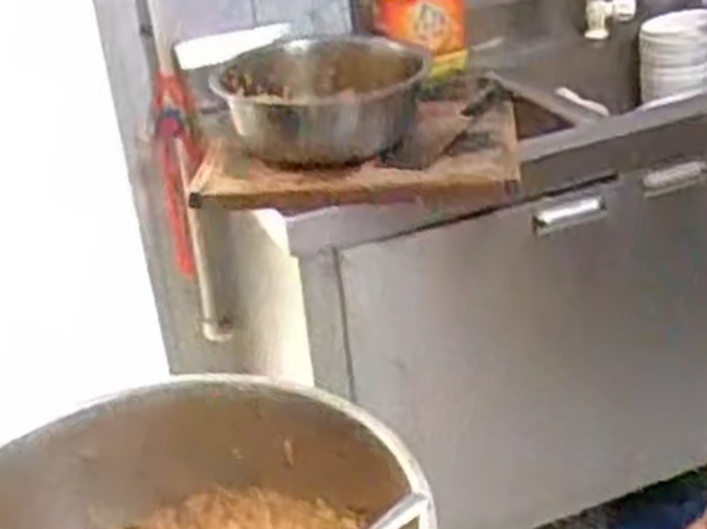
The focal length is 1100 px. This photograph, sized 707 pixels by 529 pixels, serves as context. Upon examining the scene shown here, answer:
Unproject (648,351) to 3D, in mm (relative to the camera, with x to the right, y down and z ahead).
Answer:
(462, 136, 1725)

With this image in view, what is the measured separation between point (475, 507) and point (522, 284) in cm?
38.4

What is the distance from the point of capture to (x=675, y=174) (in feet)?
5.249

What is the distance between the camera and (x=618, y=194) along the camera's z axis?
1.546 metres

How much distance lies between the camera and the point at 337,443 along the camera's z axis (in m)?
0.839

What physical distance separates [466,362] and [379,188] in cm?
37.5

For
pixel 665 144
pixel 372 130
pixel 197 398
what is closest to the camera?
pixel 197 398

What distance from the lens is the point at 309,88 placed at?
1.529 metres

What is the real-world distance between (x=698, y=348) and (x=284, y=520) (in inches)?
43.98

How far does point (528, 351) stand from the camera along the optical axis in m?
1.651

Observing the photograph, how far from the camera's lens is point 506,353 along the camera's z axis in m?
1.636

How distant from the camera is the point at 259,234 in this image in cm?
146.1

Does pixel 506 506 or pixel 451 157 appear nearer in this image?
pixel 451 157

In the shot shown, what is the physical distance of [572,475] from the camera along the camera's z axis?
5.769 feet

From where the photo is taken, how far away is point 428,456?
1.646m

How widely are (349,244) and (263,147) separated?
0.537 ft

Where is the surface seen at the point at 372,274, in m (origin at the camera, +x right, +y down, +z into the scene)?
(0.025, 0.012, 1.451)

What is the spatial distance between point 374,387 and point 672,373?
1.702ft

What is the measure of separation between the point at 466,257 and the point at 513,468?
15.86 inches

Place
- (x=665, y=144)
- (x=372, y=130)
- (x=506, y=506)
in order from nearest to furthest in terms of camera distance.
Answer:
(x=372, y=130)
(x=665, y=144)
(x=506, y=506)

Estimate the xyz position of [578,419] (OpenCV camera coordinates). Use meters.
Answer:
(0.354, 0.243, 1.738)

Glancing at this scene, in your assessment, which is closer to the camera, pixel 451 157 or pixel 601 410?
pixel 451 157

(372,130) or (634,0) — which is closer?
(372,130)
